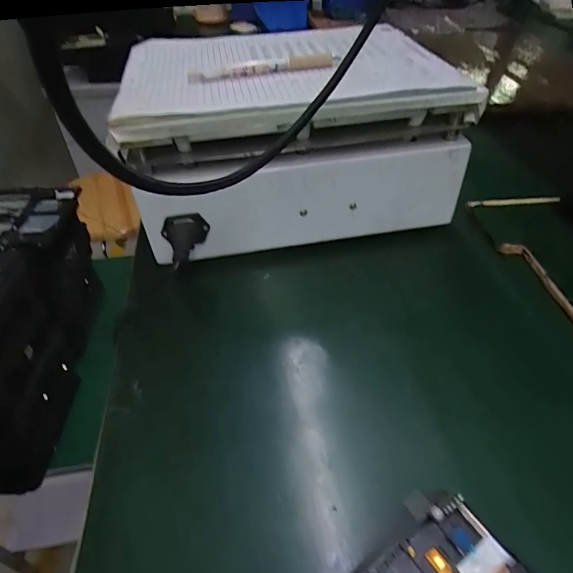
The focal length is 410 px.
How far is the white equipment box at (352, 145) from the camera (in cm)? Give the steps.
Endpoints: (106, 138), (484, 112)
True span: about 38.9 cm
Span in pixels = sqrt((484 - 106)^2 + (138 - 112)^2) = 379 px
Depth = focal length * true span / span in pixels = 410 * 38.9 / 379 = 42.1 cm
